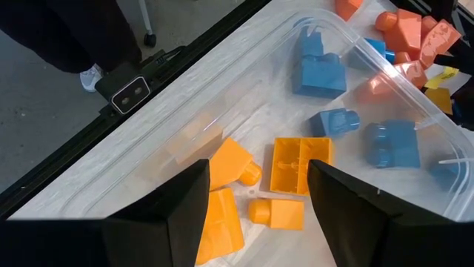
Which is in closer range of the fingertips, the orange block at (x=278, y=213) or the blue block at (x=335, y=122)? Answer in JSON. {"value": "orange block"}
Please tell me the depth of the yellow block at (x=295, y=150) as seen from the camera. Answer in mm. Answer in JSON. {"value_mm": 279}
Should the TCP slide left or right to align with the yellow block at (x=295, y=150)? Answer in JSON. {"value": "right"}
